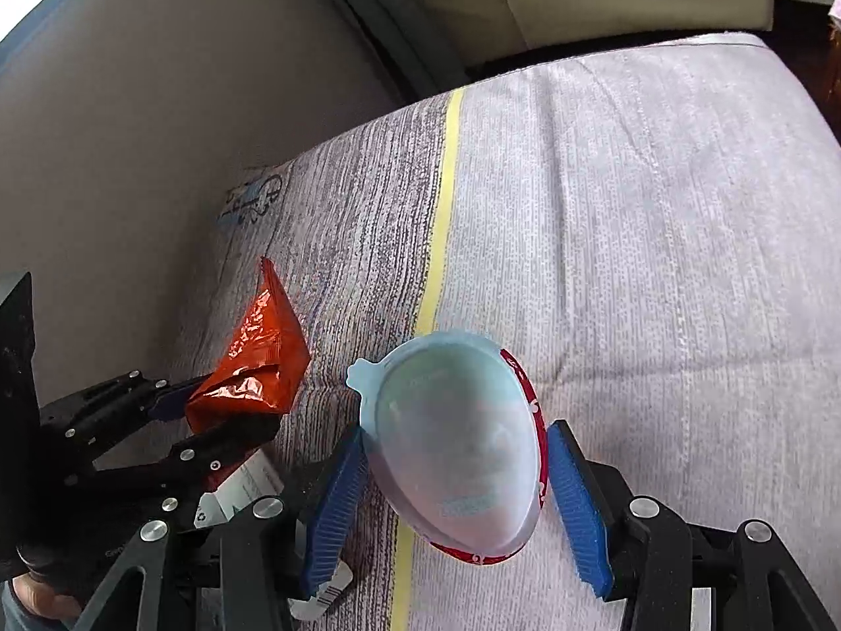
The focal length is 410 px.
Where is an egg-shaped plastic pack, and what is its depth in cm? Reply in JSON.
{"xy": [458, 446], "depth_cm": 11.9}
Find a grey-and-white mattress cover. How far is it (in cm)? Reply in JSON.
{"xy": [662, 235], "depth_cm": 17.3}
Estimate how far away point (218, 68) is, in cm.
47.2
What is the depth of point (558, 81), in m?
0.234
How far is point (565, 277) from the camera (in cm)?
18.8
